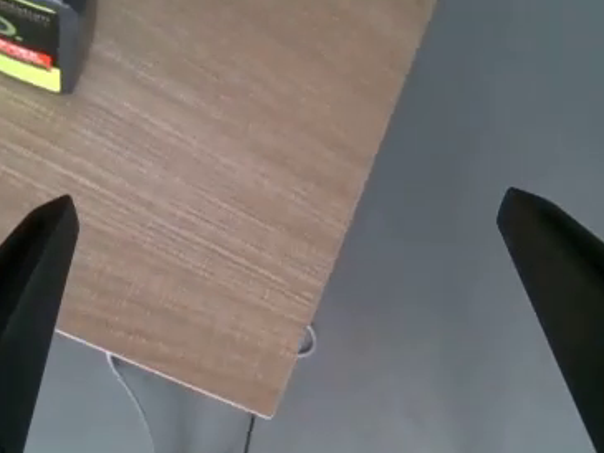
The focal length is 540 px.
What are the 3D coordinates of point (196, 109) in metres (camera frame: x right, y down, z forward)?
(-0.060, -0.065, 0.295)

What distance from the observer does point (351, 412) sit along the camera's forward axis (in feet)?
3.887

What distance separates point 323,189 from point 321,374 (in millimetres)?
901

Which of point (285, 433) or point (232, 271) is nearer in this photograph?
point (232, 271)

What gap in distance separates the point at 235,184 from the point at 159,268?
0.064 meters

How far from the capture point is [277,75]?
31.8 cm

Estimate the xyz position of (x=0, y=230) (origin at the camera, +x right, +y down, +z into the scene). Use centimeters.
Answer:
(-14.8, 0.2, 24.7)

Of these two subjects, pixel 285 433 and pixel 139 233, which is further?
pixel 285 433

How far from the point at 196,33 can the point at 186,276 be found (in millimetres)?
137

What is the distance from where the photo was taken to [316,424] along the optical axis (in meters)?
1.148

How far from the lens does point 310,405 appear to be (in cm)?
114.6

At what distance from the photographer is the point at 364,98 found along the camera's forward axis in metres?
0.344

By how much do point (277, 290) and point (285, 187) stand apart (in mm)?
60

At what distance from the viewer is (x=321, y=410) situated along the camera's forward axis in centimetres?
115.6

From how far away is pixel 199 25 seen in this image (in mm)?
299

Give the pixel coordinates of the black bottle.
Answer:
[14,9]

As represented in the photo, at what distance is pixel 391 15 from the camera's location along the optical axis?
35.5 centimetres
